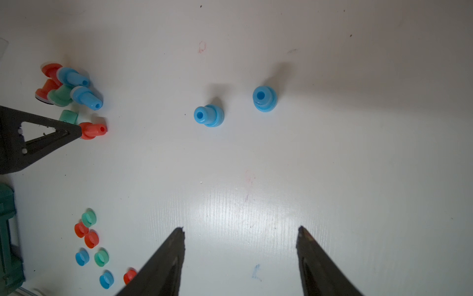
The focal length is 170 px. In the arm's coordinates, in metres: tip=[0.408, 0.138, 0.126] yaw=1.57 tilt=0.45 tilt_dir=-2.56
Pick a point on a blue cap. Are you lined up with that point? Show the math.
Blue cap: at (82, 255)
Going straight down, the gripper lands at: (265, 179)
Offset right in the picture ≈ -0.341 m
Offset up in the picture ≈ -0.168 m
Picture right, in the arm's axes = (cos(yaw), sin(yaw)) = (cos(1.57), sin(1.57)) = (0.001, 1.000)
Picture up, in the arm's axes = (-sin(yaw), cos(yaw)) = (-1.000, 0.001)
Move = offset right × picture right + offset up × picture up = -0.341 × (0.001, 1.000) + (-0.168) × (-1.000, 0.001) = (0.168, -0.341) m
Target = tip + move = (0.408, 0.138) + (0.168, -0.341) = (0.576, -0.203) m
Length of the move = √(0.168² + (-0.341)²) = 0.380 m
Lined up (within 0.02 m)? 0.380 ≥ 0.02, so no
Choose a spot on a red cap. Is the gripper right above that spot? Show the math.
Red cap: at (81, 230)
Going straight down, the gripper lands at: (265, 179)
Offset right in the picture ≈ -0.341 m
Offset up in the picture ≈ -0.122 m
Picture right, in the arm's axes = (cos(yaw), sin(yaw)) = (cos(1.57), sin(1.57)) = (0.001, 1.000)
Picture up, in the arm's axes = (-sin(yaw), cos(yaw)) = (-1.000, 0.001)
Move = offset right × picture right + offset up × picture up = -0.341 × (0.001, 1.000) + (-0.122) × (-1.000, 0.001) = (0.122, -0.341) m
Target = tip + move = (0.408, 0.138) + (0.122, -0.341) = (0.530, -0.203) m
Length of the move = √(0.122² + (-0.341)²) = 0.362 m
Lined up (within 0.02 m)? 0.362 ≥ 0.02, so no
